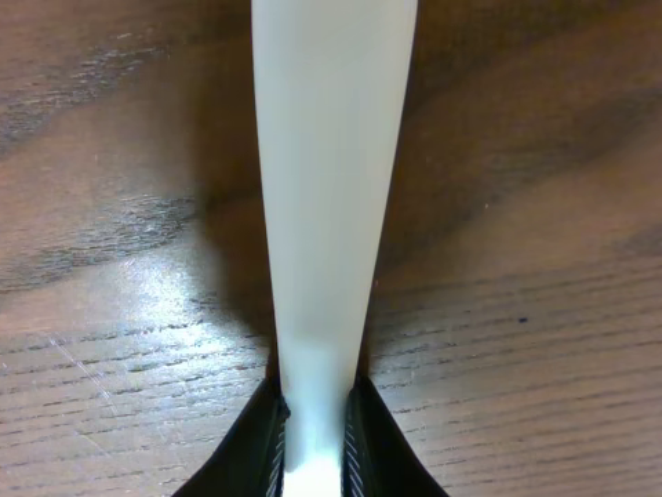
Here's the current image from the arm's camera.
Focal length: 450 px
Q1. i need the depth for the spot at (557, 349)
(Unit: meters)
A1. 0.092 meters

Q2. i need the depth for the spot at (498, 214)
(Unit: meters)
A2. 0.079 meters

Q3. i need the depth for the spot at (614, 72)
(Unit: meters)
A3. 0.069 meters

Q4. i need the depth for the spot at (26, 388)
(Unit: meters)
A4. 0.095 meters

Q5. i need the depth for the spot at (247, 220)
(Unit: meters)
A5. 0.079 meters

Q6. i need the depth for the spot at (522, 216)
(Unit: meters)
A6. 0.079 meters

